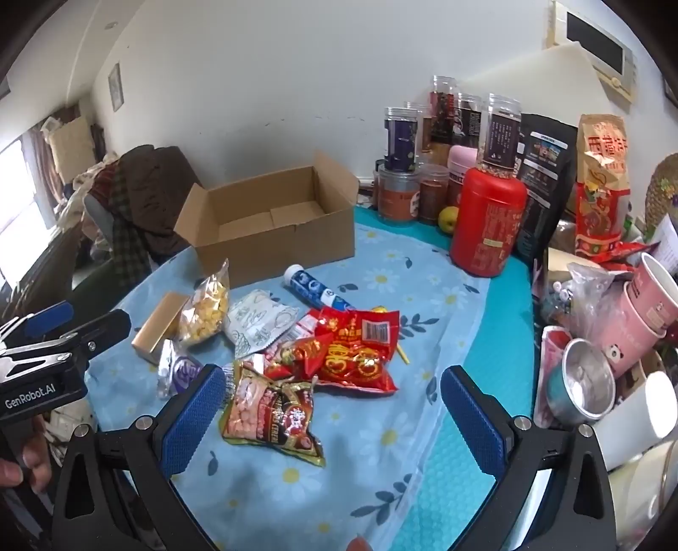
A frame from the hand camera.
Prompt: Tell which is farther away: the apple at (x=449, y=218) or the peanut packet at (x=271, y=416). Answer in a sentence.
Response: As for the apple at (x=449, y=218) and the peanut packet at (x=271, y=416), the farther away is the apple.

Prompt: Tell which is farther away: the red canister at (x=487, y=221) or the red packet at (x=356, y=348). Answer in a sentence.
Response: As for the red canister at (x=487, y=221) and the red packet at (x=356, y=348), the farther away is the red canister.

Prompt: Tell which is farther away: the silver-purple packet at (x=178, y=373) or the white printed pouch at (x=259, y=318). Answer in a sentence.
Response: As for the silver-purple packet at (x=178, y=373) and the white printed pouch at (x=259, y=318), the farther away is the white printed pouch.

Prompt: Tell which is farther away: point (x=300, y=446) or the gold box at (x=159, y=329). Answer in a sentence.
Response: As for point (x=300, y=446) and the gold box at (x=159, y=329), the farther away is the gold box at (x=159, y=329).

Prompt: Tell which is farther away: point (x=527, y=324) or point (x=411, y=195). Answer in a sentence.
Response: As for point (x=527, y=324) and point (x=411, y=195), the farther away is point (x=411, y=195).

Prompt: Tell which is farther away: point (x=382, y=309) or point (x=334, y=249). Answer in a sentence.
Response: As for point (x=382, y=309) and point (x=334, y=249), the farther away is point (x=334, y=249).

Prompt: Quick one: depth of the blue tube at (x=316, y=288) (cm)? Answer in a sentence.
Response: Seen from the camera, the blue tube at (x=316, y=288) lies at a depth of 32 centimetres.

